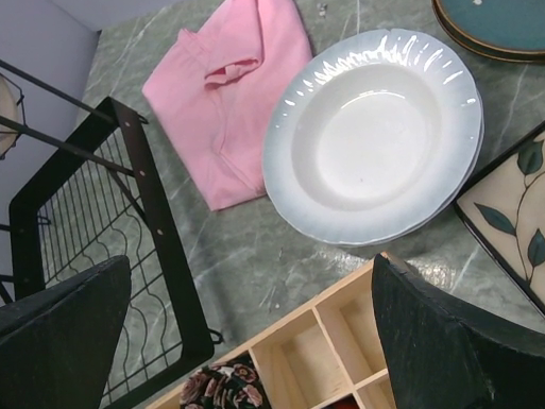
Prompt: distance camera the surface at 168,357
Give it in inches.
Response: 18.8 in

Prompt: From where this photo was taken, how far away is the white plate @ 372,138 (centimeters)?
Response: 41.2 cm

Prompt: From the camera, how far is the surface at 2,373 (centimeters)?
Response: 7.6 cm

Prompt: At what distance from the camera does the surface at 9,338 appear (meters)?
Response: 0.078 m

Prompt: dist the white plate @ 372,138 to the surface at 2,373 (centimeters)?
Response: 38.0 cm

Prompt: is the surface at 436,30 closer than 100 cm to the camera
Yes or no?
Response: Yes

